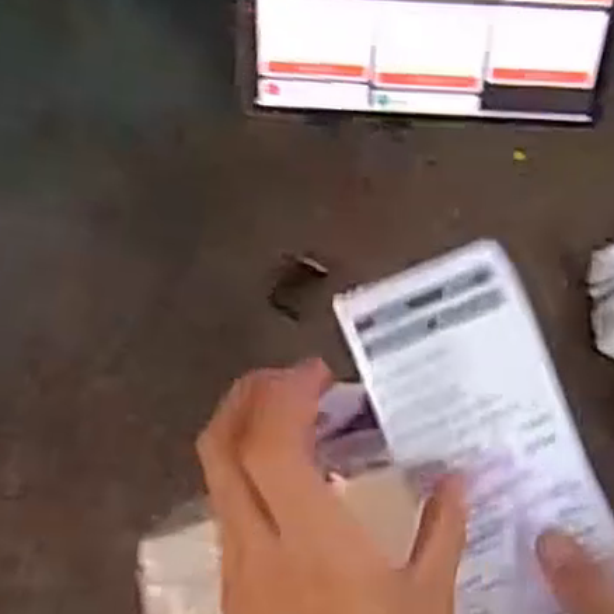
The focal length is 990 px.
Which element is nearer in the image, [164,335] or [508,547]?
[508,547]

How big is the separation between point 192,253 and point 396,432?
29.1cm

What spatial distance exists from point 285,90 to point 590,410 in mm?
296

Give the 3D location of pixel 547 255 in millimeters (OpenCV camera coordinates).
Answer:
(167, -35, 678)

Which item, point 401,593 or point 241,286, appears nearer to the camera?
point 401,593

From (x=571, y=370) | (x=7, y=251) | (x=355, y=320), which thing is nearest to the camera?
(x=355, y=320)

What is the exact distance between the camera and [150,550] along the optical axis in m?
0.509

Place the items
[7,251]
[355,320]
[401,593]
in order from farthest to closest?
1. [7,251]
2. [355,320]
3. [401,593]

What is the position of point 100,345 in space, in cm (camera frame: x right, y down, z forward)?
(-13.7, 2.4, 68.9)

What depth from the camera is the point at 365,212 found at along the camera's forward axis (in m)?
0.682

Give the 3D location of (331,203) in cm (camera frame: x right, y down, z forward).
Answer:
(1.7, -7.1, 68.2)

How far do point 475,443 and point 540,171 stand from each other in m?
0.302

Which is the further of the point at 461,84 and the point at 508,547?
the point at 461,84

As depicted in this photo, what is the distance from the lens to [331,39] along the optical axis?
0.651 meters

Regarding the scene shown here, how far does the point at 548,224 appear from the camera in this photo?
67.8 centimetres

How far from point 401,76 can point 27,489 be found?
0.362 m

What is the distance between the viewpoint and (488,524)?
17.23 inches

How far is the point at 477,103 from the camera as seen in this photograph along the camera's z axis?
2.224 feet

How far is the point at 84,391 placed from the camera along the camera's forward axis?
68.1 cm

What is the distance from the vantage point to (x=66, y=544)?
647mm

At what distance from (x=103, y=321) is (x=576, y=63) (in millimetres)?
367

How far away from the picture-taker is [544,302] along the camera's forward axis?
2.198 feet

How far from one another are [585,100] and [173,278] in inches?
12.24
